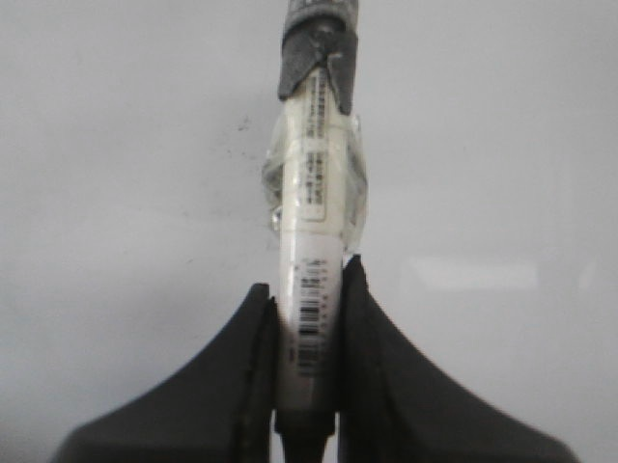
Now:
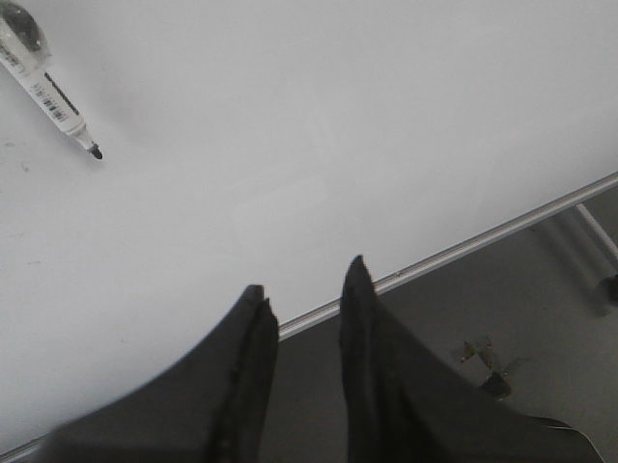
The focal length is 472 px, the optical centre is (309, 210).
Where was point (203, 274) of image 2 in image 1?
hidden
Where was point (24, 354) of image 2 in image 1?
hidden
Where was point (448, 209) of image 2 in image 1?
out of view
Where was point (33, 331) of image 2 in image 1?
hidden
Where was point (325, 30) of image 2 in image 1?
out of view
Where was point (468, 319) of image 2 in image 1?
out of view
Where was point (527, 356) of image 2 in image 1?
out of view
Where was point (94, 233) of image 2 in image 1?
hidden
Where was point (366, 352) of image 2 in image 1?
on the gripper
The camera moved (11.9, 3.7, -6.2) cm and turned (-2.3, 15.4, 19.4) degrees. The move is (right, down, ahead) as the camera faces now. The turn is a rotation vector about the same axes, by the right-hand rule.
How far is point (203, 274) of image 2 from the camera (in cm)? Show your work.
Match in image 1: hidden, so can't triangulate
Depth ≈ 38.2 cm
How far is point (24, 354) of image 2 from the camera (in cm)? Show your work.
Match in image 1: hidden, so can't triangulate
Depth ≈ 36.1 cm
